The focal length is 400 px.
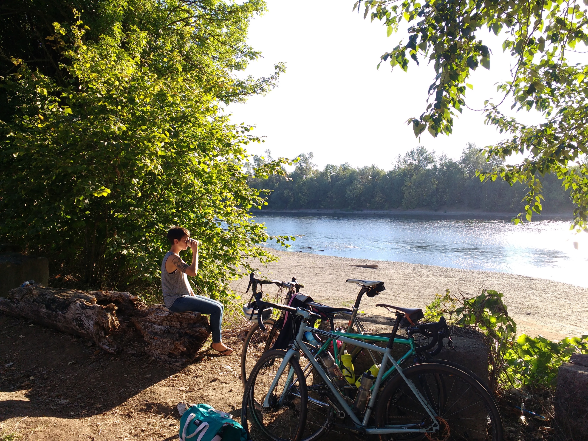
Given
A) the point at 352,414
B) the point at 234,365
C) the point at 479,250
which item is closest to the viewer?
the point at 352,414

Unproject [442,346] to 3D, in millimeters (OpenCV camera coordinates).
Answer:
(1030, 874, 2770)

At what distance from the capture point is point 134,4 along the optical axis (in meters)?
10.2

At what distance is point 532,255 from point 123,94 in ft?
103

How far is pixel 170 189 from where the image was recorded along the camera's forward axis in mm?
5992

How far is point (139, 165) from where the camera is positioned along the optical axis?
5242 mm

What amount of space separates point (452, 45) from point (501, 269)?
75.9 feet

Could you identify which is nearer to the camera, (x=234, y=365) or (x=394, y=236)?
(x=234, y=365)

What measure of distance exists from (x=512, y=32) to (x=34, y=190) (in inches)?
257

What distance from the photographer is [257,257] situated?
6.71 meters

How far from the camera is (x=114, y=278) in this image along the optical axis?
7.05m

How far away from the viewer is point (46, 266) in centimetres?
678

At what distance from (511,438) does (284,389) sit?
1757 mm

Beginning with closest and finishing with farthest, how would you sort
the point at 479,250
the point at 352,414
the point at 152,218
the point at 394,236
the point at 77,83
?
the point at 352,414
the point at 152,218
the point at 77,83
the point at 479,250
the point at 394,236

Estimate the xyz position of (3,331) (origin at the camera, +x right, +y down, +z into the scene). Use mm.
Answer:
(-3948, 1511, 5422)

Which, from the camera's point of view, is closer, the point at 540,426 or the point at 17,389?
the point at 540,426

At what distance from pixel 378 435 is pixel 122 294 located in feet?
12.2

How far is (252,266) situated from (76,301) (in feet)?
48.6

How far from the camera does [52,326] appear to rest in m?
5.24

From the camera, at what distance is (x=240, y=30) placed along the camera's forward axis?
14.4 meters

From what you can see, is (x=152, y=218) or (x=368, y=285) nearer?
(x=368, y=285)

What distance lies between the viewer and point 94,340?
15.8 ft

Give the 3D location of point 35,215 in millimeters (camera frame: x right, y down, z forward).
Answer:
(-3707, -68, 5715)
